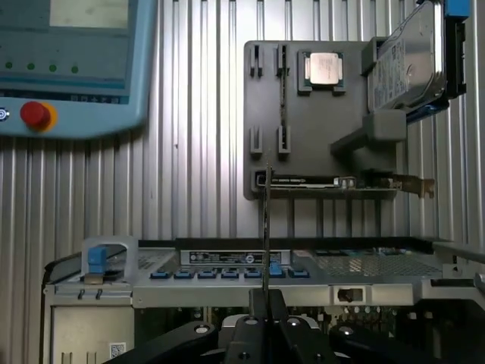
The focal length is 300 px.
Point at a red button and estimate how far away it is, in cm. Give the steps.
Position in the image: (35, 115)
Endpoints: (35, 101), (35, 127)
Size in the image = 127 - 101 = 26 px
True size: about 3.1 cm
Distance from the camera = focal length * true size / size in the image = 300 * 3.1 / 26 = 35.8 cm
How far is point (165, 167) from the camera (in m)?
0.408
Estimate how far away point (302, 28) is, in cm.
41.7
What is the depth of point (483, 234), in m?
0.405
